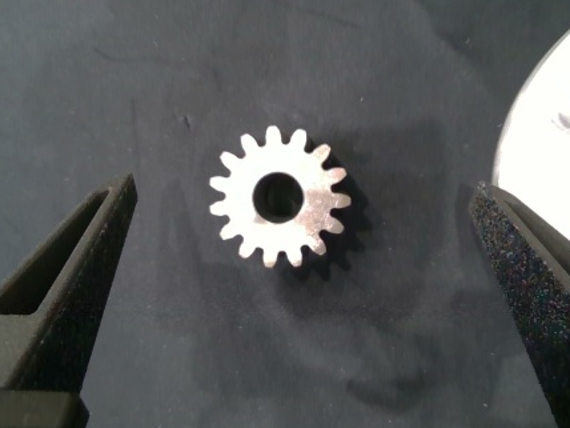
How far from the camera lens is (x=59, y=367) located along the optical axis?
3.03 inches

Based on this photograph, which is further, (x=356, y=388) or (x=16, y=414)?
(x=356, y=388)

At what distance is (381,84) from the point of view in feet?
0.476

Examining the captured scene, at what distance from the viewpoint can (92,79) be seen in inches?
6.02

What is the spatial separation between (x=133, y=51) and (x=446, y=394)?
6.49 inches

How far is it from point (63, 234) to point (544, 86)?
0.468 ft

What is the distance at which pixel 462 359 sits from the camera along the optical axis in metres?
0.154

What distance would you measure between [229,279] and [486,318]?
0.296 ft

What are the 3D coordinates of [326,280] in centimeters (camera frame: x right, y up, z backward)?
(1.5, -2.3, -15.4)

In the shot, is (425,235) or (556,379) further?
(425,235)

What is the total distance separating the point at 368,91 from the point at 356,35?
0.019 metres

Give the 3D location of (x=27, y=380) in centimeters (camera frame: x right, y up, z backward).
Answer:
(-4.0, -2.6, -6.5)

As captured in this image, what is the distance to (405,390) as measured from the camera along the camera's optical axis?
15.7 cm

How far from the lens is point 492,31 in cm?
14.0

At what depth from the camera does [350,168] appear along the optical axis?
14.9 centimetres

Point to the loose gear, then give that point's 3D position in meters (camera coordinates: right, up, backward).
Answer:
(279, 198), at (-0.002, 0.006, -0.151)

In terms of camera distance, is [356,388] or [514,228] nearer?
[514,228]

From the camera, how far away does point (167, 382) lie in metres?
0.164
